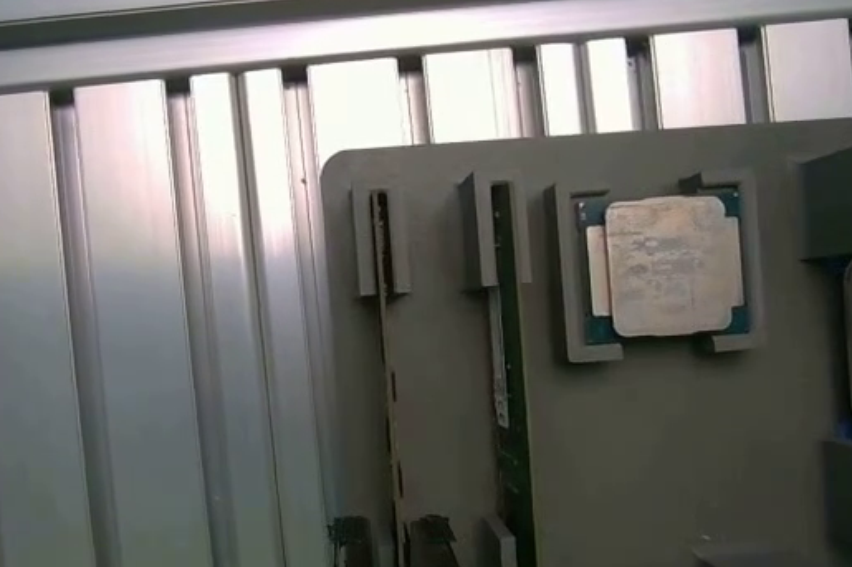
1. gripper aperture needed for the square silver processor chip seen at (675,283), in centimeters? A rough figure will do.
Best guess: 4 cm.
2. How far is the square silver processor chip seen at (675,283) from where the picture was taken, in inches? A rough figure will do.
The square silver processor chip seen at (675,283) sits about 8 in away.
